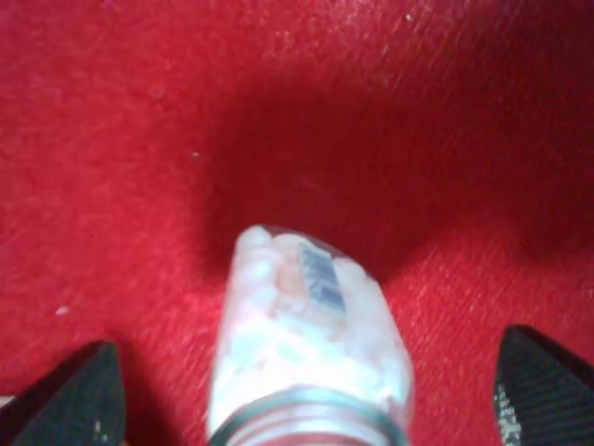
Of the pair the bottle at (306, 344) and the red worktop at (112, 139), the one farther out is the red worktop.
The camera depth at point (250, 190) is 15.1 cm.
Point (219, 147) appears at a camera distance of 14.7 cm.
